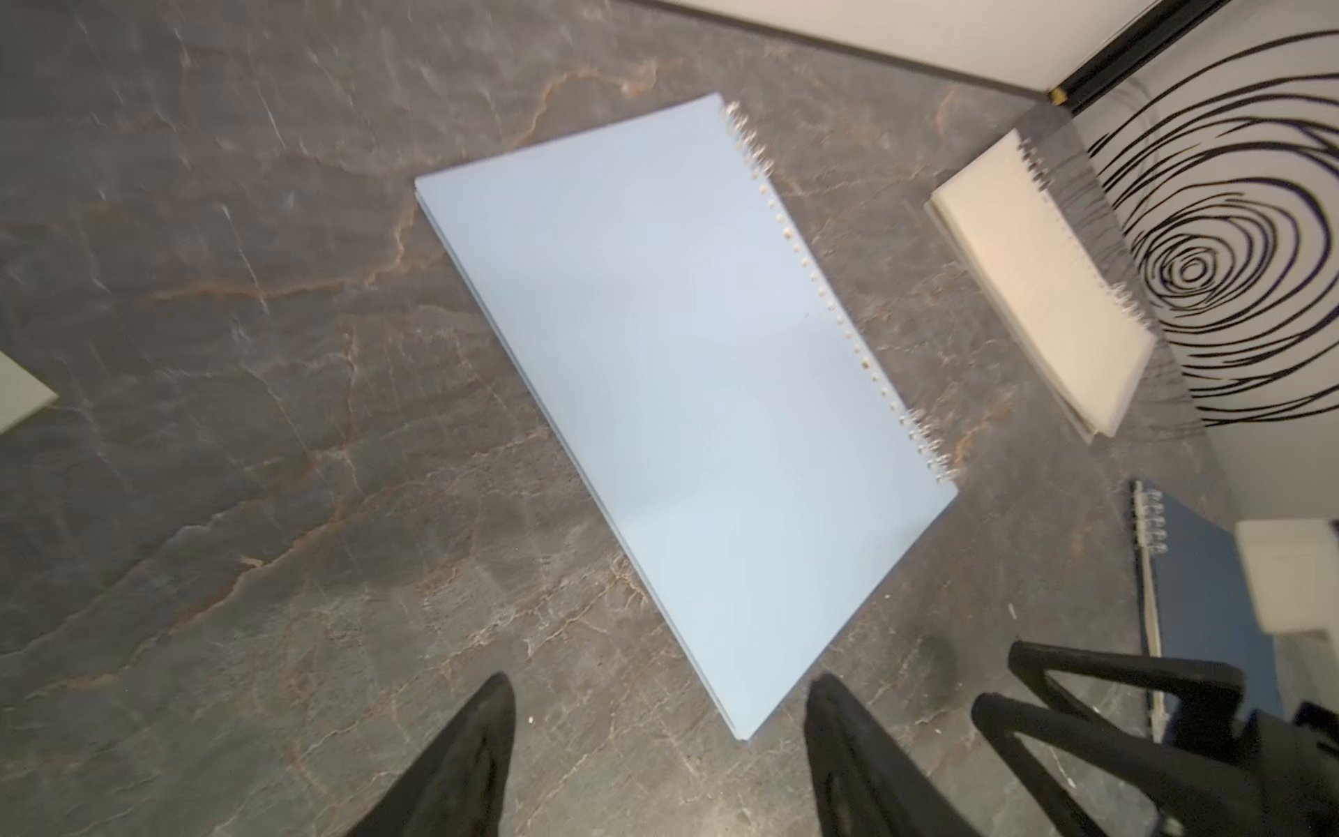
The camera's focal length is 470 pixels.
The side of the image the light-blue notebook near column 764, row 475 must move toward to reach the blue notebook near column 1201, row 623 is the right.
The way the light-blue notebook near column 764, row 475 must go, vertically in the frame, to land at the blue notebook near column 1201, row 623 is down.
